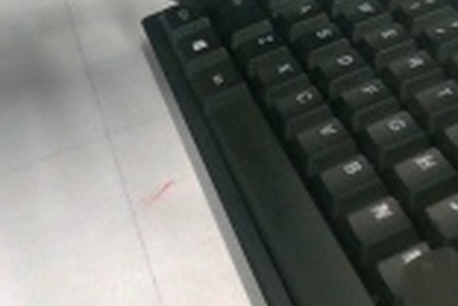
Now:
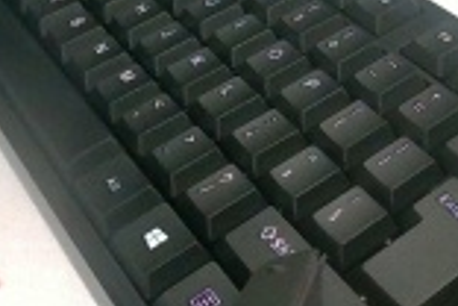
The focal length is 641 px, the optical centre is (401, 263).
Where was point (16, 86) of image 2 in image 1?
[283, 244]
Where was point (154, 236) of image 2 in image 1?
out of view
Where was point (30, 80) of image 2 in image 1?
[299, 239]
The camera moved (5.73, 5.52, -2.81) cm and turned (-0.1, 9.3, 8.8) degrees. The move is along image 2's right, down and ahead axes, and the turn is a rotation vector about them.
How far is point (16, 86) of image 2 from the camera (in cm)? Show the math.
Same point in image 1: (283, 244)
Lens distortion: small
With the camera's turn undone = (283, 244) rotated by (0.1, -9.3, -8.8) degrees = (170, 269)
Disparity in y = 269 - 86 = 183 px
Pixels from centre = 269 - 263 = 6 px
Depth = (focal length · move down - pixels from centre · move ahead) / disparity = (641 · 5.52 - 6 · (-2.81)) / 183 = (3538.32 - (-16.86)) / 183 = 3555.18 / 183 = 19.4 cm
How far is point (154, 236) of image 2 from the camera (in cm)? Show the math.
Same point in image 1: out of view, so can't triangulate
Depth ≈ 15.2 cm
